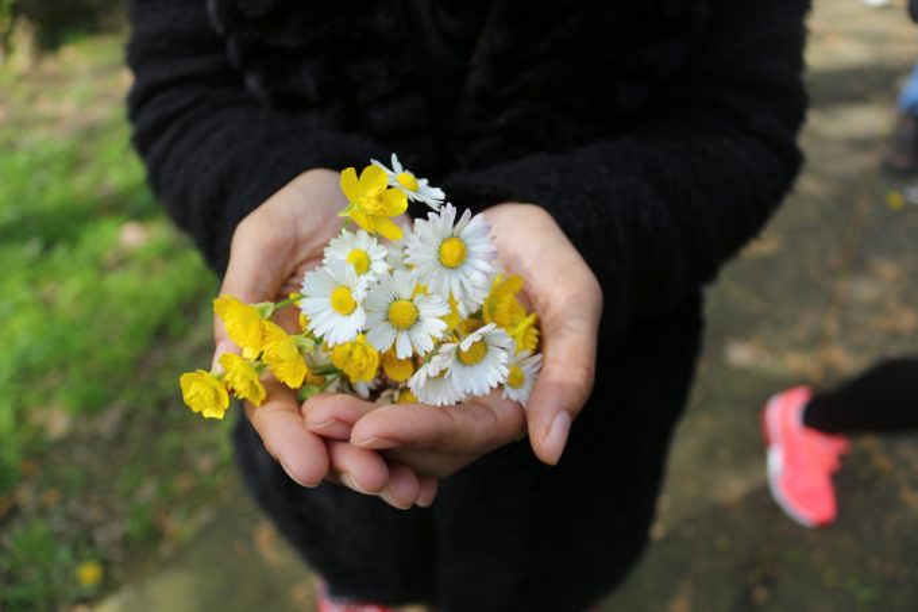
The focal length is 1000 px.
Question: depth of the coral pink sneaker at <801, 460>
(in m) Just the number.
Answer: 1.36

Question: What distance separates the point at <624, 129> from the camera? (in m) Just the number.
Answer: 0.83

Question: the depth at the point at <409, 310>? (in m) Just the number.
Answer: 0.63

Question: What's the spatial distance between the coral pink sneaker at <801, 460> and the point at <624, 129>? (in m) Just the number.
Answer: 0.71

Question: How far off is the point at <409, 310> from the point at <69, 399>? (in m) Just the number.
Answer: 1.03

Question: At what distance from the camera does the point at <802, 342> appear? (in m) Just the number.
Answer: 1.67

